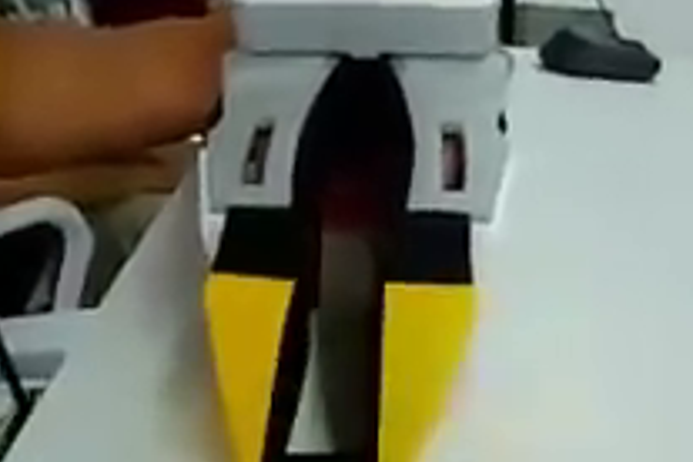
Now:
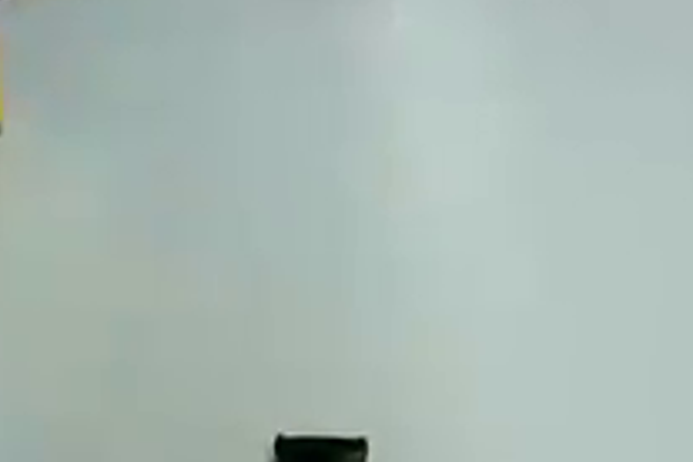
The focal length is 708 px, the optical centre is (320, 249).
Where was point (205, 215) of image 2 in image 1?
out of view
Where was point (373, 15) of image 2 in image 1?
out of view
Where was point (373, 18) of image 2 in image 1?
out of view
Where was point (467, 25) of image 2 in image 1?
out of view
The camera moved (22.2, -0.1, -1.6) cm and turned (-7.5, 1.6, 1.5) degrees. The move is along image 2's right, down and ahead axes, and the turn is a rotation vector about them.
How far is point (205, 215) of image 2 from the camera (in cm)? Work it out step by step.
Match in image 1: out of view, so can't triangulate
Estimated depth: about 23.4 cm
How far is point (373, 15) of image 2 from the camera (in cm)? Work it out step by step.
Match in image 1: out of view, so can't triangulate
Estimated depth: about 43.4 cm
